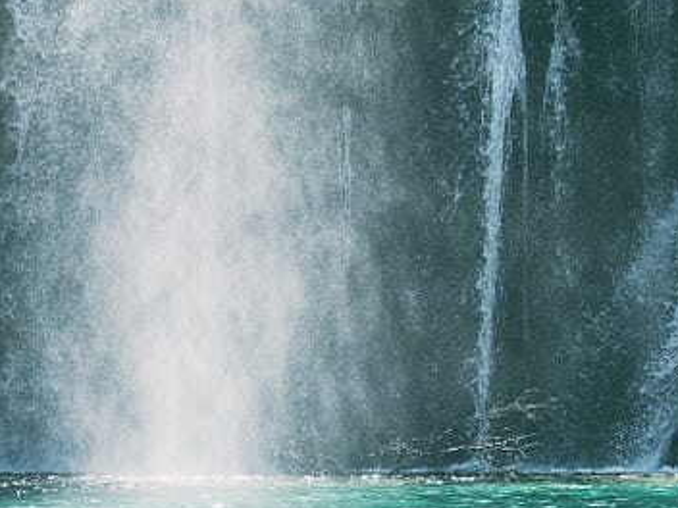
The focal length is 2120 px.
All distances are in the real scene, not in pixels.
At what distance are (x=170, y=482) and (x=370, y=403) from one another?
6808 millimetres

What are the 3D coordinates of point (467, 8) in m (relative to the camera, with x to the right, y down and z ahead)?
(1.82, -3.48, 29.96)

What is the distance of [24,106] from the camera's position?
29.6 meters

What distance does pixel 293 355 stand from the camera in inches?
1148

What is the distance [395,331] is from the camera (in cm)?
2908

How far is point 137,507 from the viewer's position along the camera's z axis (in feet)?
54.5

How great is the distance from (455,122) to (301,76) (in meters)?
2.47

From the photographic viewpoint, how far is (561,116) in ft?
94.5

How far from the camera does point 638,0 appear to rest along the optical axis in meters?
29.3

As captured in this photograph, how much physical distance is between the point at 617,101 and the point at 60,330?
8.22 metres

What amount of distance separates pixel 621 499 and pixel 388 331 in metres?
11.9

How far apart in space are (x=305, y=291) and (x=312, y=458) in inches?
101

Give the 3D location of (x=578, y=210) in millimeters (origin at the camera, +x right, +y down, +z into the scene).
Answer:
(3229, -584, 28518)

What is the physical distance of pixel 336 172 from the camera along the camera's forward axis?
98.2 feet

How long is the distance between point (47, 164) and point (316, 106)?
3914 mm

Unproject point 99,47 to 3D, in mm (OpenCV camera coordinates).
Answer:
(-3404, -2945, 30163)

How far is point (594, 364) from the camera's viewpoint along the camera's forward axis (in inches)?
1093

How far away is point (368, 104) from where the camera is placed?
30.0 metres
